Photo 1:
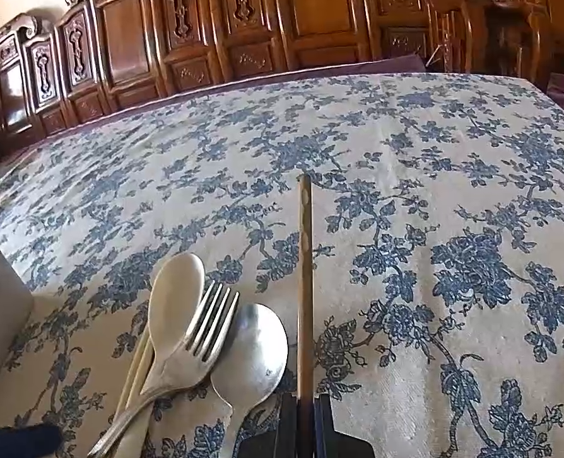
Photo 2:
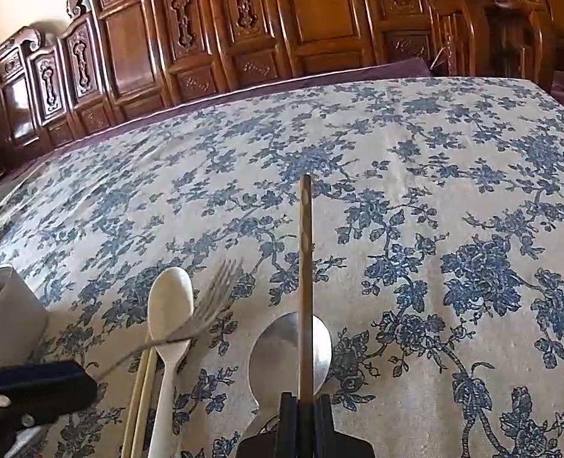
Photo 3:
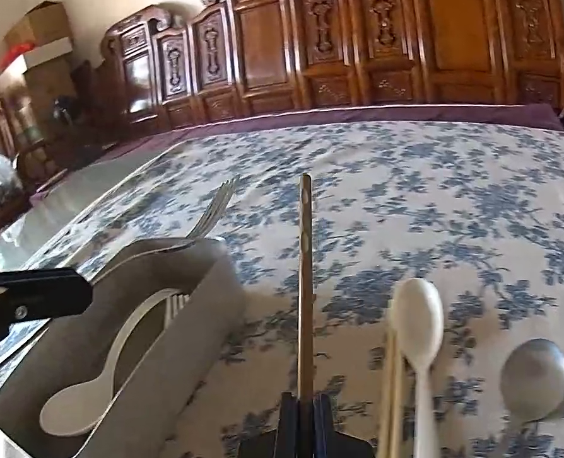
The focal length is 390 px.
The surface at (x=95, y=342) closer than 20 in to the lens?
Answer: Yes.
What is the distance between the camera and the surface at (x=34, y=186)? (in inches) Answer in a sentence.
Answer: From where the picture was taken, the surface at (x=34, y=186) is about 64.3 in away.
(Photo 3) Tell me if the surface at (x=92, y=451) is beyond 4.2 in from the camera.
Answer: Yes.
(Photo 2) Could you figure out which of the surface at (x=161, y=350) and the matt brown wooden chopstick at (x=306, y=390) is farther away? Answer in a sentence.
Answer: Of the surface at (x=161, y=350) and the matt brown wooden chopstick at (x=306, y=390), the more remote from the camera is the surface at (x=161, y=350).
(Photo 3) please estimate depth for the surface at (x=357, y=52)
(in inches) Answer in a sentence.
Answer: The z-distance from the camera to the surface at (x=357, y=52) is 48.6 in.
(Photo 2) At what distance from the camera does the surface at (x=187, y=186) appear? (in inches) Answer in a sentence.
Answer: By my estimate, the surface at (x=187, y=186) is 15.8 in from the camera.
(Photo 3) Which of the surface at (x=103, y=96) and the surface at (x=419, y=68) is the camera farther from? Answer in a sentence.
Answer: Between the surface at (x=103, y=96) and the surface at (x=419, y=68), the more distant from the lens is the surface at (x=103, y=96).
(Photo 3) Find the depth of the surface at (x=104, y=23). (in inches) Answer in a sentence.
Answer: The surface at (x=104, y=23) lies at roughly 67.8 in from the camera.
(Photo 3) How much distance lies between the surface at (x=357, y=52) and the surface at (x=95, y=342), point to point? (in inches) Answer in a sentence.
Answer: The direct distance between the surface at (x=357, y=52) and the surface at (x=95, y=342) works out to 49.1 in.
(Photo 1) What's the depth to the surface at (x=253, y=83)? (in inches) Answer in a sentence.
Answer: The image puts the surface at (x=253, y=83) at a depth of 43.9 in.
